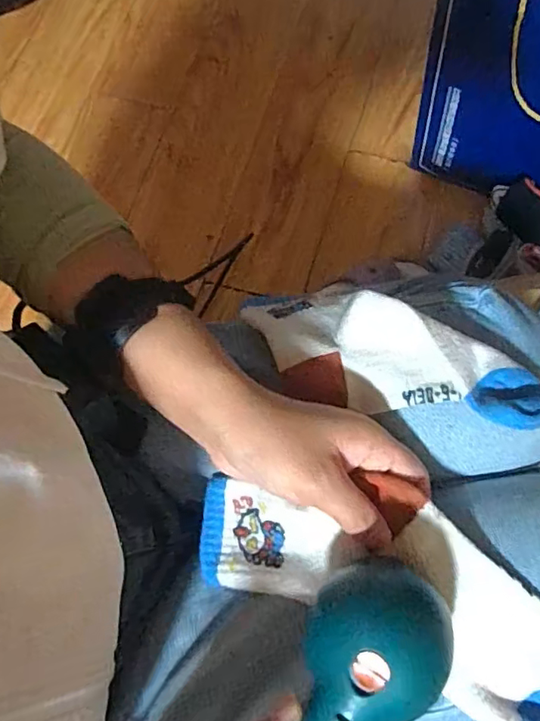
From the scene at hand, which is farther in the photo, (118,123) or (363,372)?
(118,123)

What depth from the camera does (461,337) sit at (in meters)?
0.303

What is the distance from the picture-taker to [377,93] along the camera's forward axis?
84.9 cm

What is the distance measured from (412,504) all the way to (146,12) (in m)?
0.990

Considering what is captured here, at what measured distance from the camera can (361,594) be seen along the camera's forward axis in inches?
10.43

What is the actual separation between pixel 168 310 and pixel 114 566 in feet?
0.438

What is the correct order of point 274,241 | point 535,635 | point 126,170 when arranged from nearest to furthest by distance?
point 535,635, point 274,241, point 126,170

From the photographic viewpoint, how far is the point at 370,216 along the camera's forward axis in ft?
2.603

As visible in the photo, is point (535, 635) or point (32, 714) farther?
point (535, 635)

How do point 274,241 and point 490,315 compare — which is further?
point 274,241

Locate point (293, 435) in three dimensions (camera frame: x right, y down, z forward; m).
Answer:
(0.015, 0.037, 0.281)

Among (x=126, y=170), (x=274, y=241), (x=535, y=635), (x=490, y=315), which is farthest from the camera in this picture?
(x=126, y=170)

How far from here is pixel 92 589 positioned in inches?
10.57

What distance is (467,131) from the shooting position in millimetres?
669

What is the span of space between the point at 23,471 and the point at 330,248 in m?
0.619

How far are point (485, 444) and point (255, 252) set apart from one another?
1.815 feet

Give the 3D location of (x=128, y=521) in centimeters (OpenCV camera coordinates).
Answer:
(-9.1, 10.6, 38.7)

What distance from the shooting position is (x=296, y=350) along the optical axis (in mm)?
347

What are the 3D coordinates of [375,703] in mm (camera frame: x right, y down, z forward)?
(50, 153, 246)

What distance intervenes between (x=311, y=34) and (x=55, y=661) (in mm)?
967

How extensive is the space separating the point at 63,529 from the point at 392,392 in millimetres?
184

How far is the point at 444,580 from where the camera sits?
289 mm

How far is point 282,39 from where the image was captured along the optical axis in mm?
916
